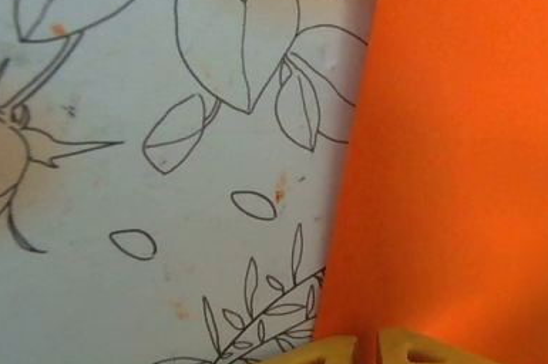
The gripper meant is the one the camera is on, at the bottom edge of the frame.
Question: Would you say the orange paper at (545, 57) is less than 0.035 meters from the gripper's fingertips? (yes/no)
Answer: No.

